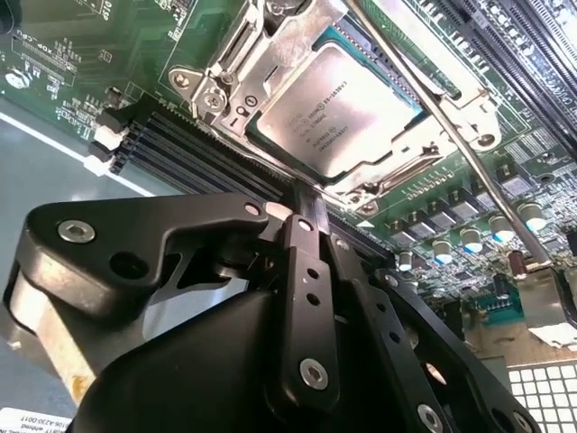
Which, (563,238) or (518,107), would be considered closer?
(518,107)

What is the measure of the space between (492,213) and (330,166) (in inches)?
2.92

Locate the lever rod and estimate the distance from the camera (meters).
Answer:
(443, 117), 0.109 meters

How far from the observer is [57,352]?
6.5 cm

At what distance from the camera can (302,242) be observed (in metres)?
0.111

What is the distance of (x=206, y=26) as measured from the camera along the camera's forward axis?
11.0 centimetres

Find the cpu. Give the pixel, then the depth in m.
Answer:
(335, 109), 0.116 m

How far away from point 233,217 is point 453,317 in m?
0.169

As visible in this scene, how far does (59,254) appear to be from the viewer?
6.3 cm

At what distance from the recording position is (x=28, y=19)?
119 millimetres

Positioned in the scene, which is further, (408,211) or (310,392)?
(408,211)

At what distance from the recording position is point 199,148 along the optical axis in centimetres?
14.8

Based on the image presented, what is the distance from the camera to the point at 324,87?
0.111m

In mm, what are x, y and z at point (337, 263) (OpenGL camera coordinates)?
(16, -15, -113)

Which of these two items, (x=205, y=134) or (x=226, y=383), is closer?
(x=226, y=383)

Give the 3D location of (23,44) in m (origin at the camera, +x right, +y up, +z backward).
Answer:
(-0.095, 0.061, -0.126)

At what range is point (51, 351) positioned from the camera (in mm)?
67

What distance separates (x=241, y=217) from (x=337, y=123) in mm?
47
